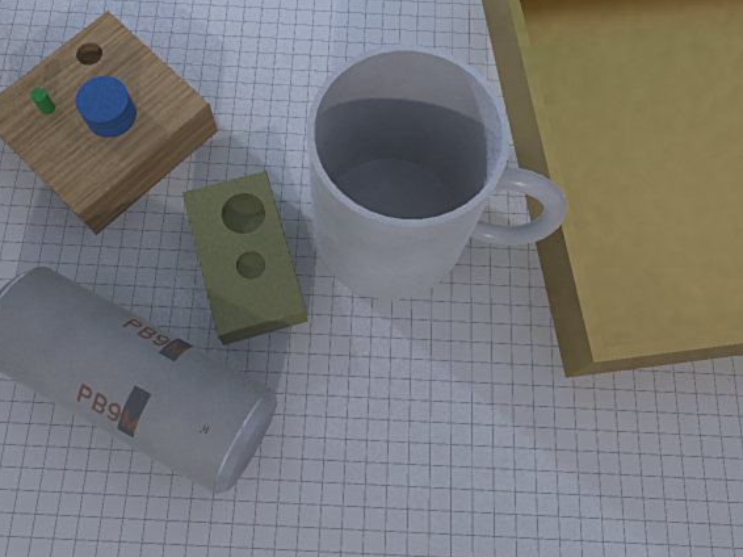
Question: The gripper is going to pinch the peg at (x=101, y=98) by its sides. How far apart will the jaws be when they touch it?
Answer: around 1.0 in

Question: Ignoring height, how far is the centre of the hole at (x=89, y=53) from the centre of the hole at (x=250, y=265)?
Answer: around 5.8 in

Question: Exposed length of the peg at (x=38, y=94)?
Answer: around 0.5 in

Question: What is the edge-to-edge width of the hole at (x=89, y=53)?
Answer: around 0.6 in

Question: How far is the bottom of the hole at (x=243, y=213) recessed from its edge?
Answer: around 0.3 in

